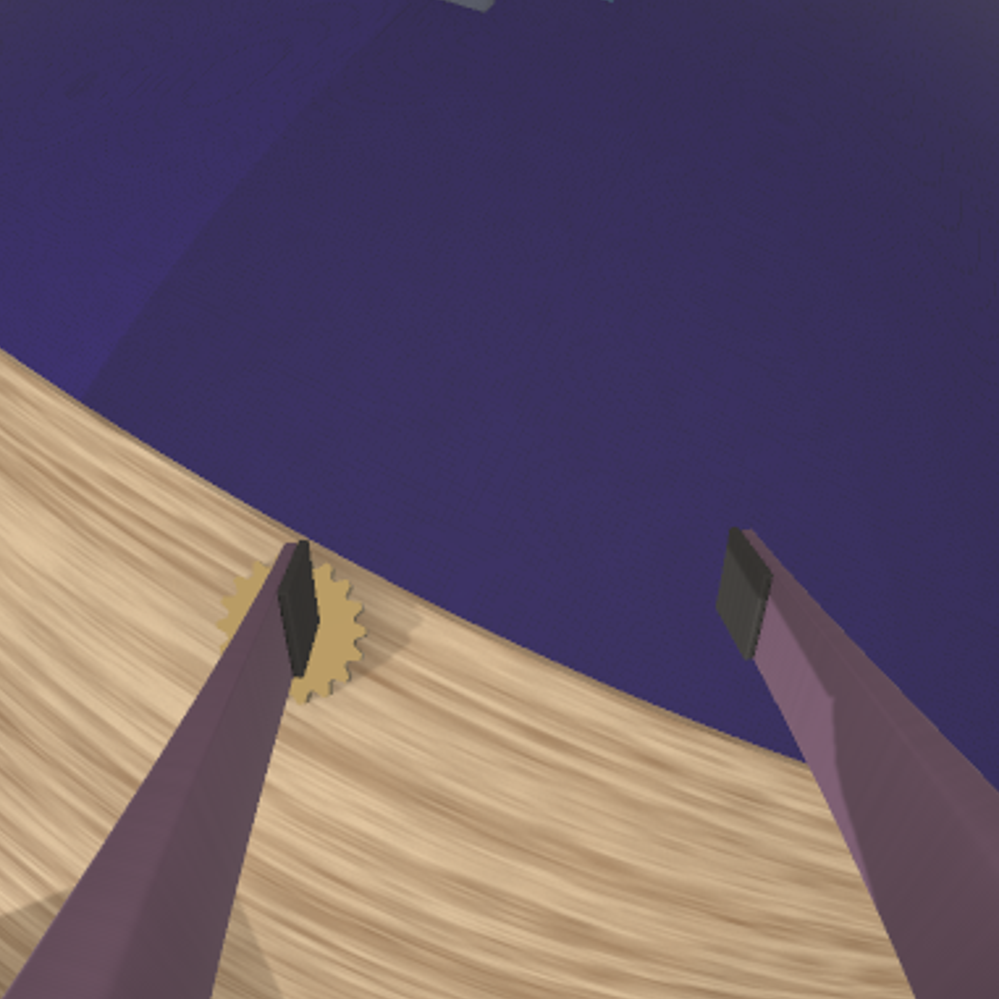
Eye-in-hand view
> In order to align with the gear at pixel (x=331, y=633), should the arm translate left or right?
Left.
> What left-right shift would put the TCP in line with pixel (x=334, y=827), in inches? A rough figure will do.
2 in to the left.
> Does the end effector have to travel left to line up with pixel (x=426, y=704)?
Yes.
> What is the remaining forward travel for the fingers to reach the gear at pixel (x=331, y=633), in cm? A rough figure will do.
About 4 cm.
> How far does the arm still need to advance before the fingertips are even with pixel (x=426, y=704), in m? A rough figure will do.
About 0.03 m.
